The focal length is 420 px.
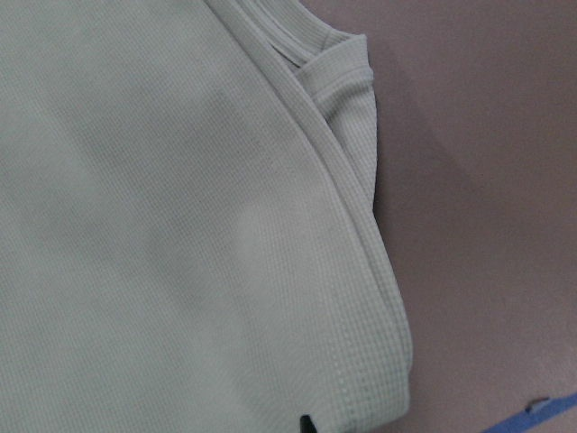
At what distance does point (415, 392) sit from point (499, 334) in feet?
0.17

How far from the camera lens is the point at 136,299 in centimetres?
24.6

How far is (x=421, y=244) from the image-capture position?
0.21 meters

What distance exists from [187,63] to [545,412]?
26.2cm

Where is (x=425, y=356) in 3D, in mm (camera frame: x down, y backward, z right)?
(72, -213, 70)

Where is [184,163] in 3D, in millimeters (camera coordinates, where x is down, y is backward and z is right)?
(-29, -236, -60)

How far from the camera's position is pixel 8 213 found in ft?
0.81

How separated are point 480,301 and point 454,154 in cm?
7.5

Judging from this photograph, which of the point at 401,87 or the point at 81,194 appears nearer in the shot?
the point at 401,87

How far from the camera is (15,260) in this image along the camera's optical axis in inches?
9.85

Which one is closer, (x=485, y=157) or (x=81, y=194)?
(x=485, y=157)

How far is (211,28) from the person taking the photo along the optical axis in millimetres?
230

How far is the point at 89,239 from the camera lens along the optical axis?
0.824ft

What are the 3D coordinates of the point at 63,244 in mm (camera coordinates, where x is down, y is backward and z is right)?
(18, -254, -138)

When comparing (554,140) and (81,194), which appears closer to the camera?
(554,140)

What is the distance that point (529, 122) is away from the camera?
203mm

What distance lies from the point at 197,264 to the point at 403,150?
0.13 meters

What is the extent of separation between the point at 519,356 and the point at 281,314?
0.395 feet

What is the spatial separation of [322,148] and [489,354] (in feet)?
0.43

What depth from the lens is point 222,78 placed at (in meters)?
0.23

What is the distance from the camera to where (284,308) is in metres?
0.20
